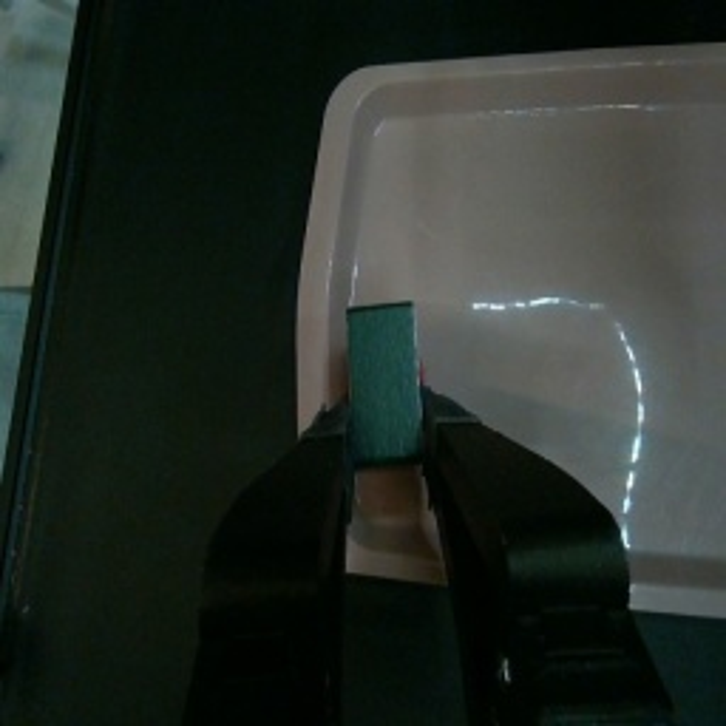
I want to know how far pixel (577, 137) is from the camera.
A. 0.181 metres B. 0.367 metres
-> A
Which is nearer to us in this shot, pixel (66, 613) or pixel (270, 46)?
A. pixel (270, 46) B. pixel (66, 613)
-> B
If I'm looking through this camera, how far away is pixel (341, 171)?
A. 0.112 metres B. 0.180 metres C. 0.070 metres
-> B
